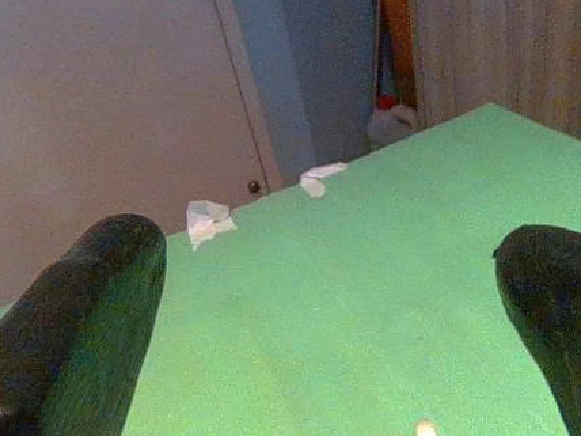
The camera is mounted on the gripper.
### Figure out whether the spot at (420, 190) or the spot at (19, 303) is nearer the camera.
the spot at (19, 303)

### does the camera sit more than 20 cm from the spot at (493, 182)
Return a boolean.
true

### From the camera, how far is the spot at (580, 427) (cm)?
8.1 cm

